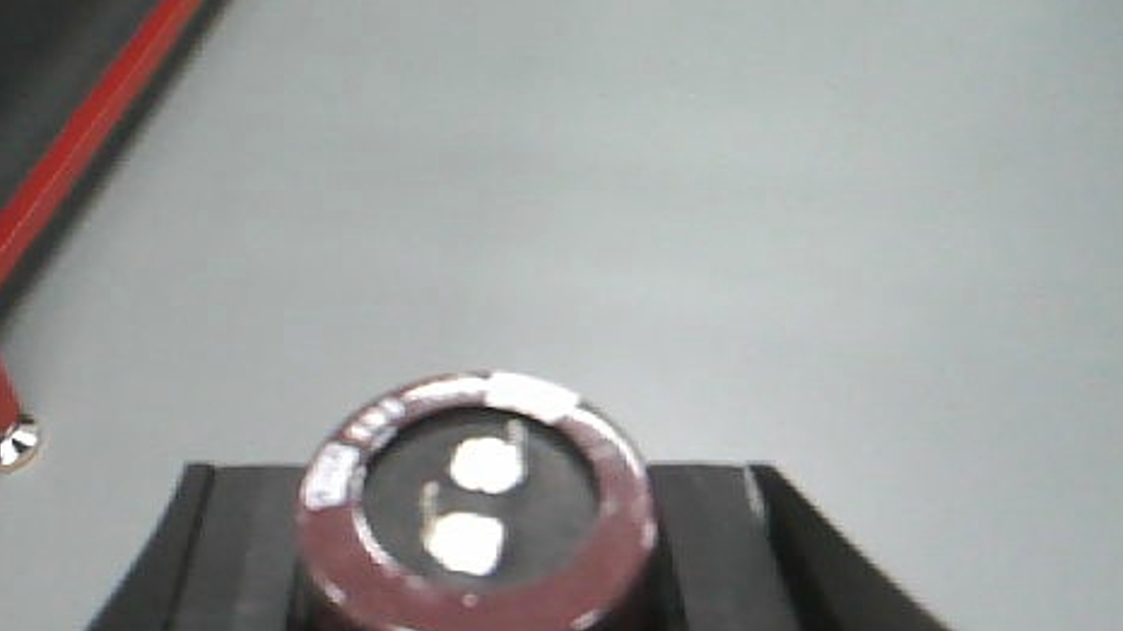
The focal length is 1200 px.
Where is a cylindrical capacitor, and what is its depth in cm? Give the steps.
Pixel: (473, 519)
Edge pixels: (314, 609), (639, 609)
Size in pixels = 639 - 314 = 325 px
True size ~ 2.8 cm
Depth = focal length * true size / size in pixels = 1200 * 2.8 / 325 = 10.3 cm
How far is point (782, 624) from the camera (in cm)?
10.1
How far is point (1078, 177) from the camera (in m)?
1.781
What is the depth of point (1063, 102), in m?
1.921
